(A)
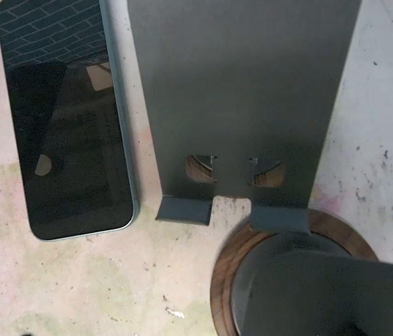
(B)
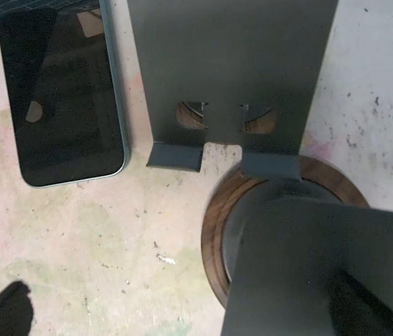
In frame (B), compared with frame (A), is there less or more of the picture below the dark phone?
more
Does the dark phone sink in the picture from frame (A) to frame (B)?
no
